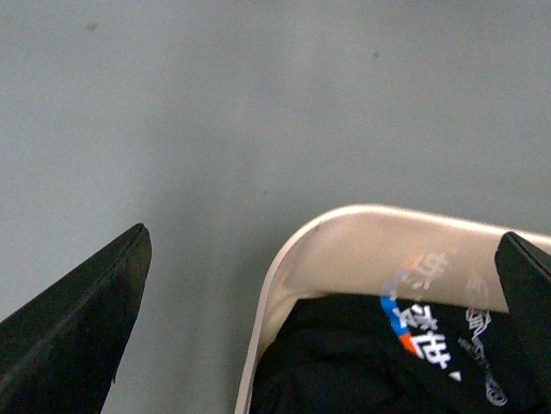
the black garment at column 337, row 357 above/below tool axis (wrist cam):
Down: 22.8 cm
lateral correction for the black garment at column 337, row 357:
Right
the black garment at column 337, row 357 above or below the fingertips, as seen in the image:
Below
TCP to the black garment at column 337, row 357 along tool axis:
13.1 cm
